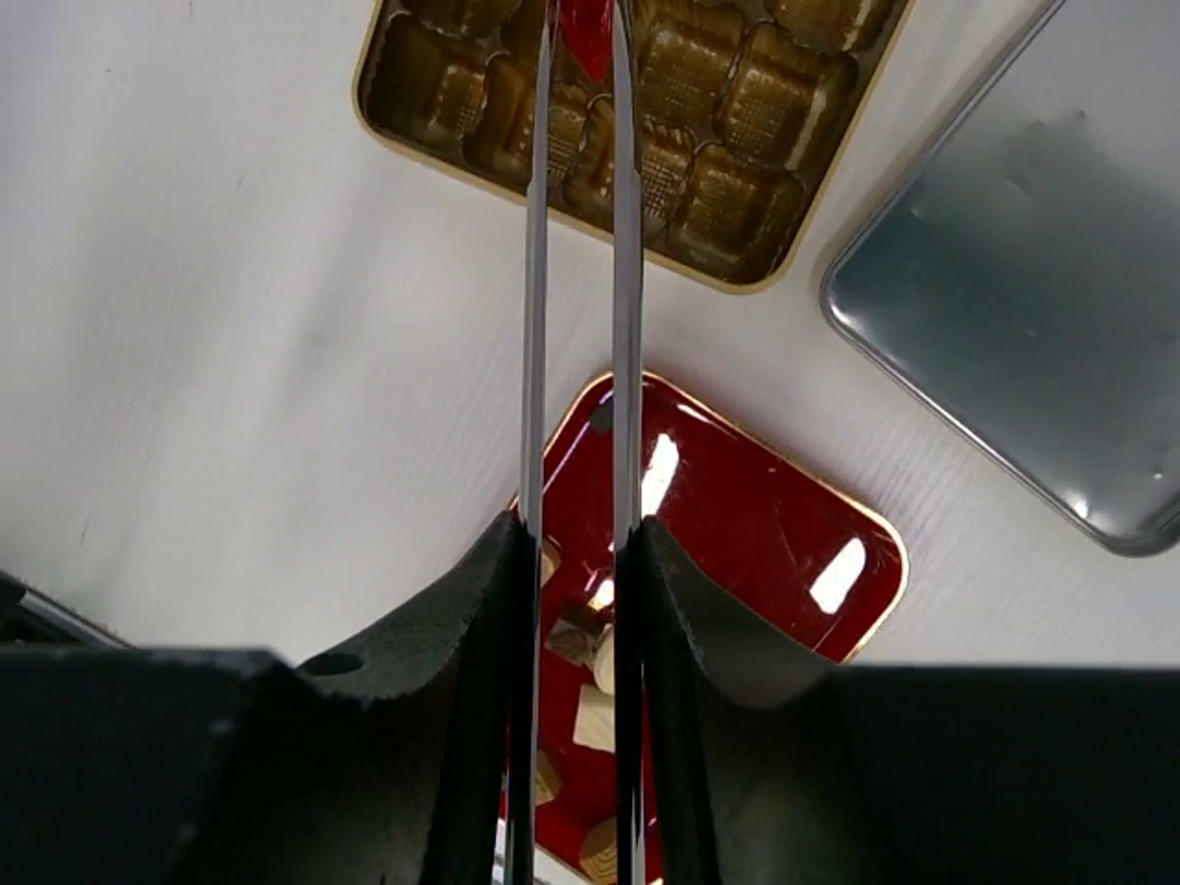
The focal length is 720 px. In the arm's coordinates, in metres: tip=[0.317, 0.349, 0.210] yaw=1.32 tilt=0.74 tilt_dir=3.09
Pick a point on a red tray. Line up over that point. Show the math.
Red tray: at (808, 557)
Going straight down, the gripper lands at: (663, 421)
Error right in the picture ~ 0.068 m
Error up in the picture ~ -0.062 m
Picture right, in the arm's axes = (cos(yaw), sin(yaw)) = (cos(1.32), sin(1.32)) = (0.248, 0.969)
Picture up, in the arm's axes = (-sin(yaw), cos(yaw)) = (-0.969, 0.248)
Move = error right * picture right + error up * picture up = 0.068 * (0.248, 0.969) + (-0.062) * (-0.969, 0.248) = (0.077, 0.051) m
Goal = tip + move = (0.317, 0.349) + (0.077, 0.051) = (0.394, 0.400) m
Length of the move = sqrt(0.077**2 + 0.051**2) = 0.092 m
Lined up before the move (within 0.02 m)? 0.092 >= 0.02, so no
